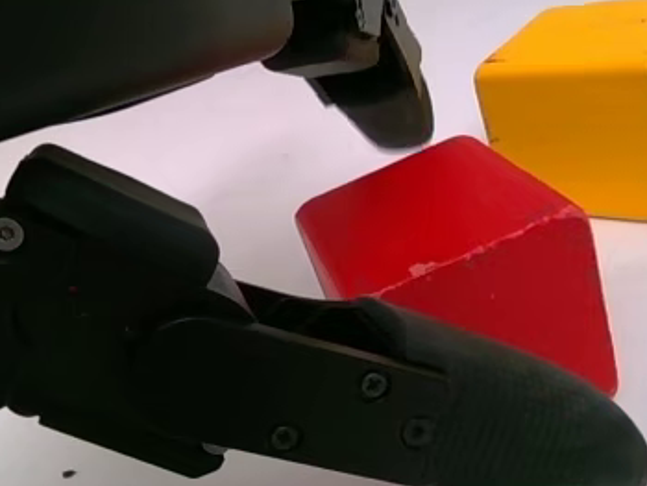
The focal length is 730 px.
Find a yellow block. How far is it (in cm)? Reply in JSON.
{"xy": [609, 102], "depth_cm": 16.7}
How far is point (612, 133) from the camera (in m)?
0.17
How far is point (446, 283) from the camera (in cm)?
12.2
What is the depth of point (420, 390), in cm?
8.4
